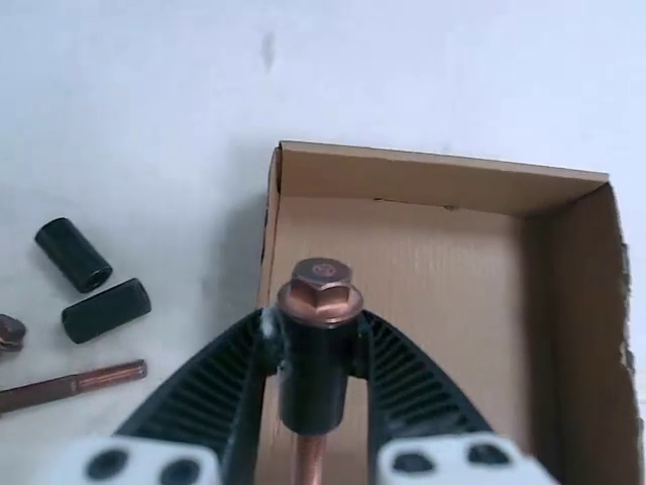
> Please tell me the depth of the cardboard box at pixel (404, 177) as seen from the camera. A rough figure will do.
21 centimeters
> How much distance separates the camera from the surface at (20, 460)? A rough figure will do.
20 centimeters
> Distance of the surface at (83, 220) from the lens? A rough figure will do.
23 centimeters
> Camera distance of the surface at (212, 457)? A rough figure will do.
8 centimeters
> Where along the depth axis is the surface at (398, 141), counting from the camera? A rough figure will do.
26 centimeters
> Which is nearer to the camera, would you say: the surface at (403, 285) or the surface at (599, 71)?
the surface at (403, 285)
